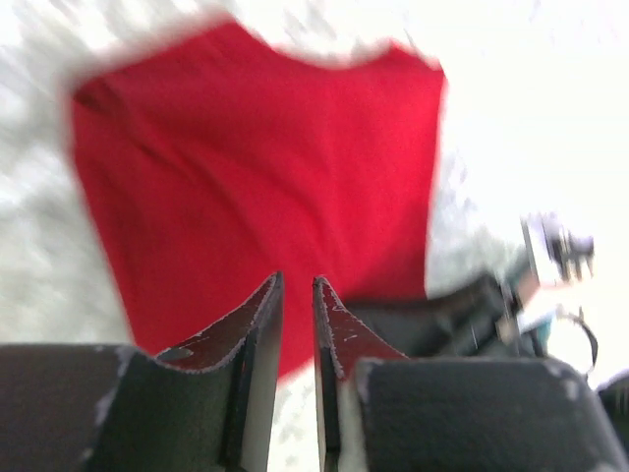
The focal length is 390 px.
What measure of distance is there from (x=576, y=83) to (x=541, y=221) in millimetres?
427

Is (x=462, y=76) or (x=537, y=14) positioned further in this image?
(x=537, y=14)

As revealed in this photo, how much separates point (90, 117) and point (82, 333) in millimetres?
113

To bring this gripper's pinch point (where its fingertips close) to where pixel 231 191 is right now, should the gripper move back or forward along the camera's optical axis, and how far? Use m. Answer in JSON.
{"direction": "forward", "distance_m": 0.075}

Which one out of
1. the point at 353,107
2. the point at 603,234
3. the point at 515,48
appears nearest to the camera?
the point at 353,107

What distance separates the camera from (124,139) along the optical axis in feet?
0.610

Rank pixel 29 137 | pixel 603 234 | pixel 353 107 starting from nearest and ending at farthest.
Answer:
pixel 29 137 → pixel 353 107 → pixel 603 234

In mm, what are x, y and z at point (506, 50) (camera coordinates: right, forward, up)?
(199, 392, 193)

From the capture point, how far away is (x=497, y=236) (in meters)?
0.514

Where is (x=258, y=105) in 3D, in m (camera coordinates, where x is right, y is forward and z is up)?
(-0.031, 0.221, 0.076)

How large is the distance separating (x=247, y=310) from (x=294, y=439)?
301mm

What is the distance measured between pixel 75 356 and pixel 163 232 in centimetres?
18.7

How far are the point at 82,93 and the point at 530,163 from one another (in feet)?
1.723

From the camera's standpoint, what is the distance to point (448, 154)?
380mm

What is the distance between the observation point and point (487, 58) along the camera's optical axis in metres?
0.374

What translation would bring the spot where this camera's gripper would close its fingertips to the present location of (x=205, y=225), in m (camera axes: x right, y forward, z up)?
(-0.056, 0.074, 0.025)

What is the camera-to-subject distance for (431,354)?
269 mm

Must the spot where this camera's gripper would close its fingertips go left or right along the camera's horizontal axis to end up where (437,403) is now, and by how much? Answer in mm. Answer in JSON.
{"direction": "right", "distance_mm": 16}

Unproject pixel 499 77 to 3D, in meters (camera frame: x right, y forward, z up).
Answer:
(0.196, 0.399, 0.169)

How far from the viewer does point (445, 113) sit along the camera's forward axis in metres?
0.355

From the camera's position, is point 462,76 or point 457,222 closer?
point 462,76

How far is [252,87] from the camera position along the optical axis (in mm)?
217

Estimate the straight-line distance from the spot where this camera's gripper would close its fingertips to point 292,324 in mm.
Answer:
146

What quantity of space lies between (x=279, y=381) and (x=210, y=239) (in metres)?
0.146

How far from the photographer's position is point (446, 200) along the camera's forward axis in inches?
15.84

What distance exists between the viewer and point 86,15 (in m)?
0.165
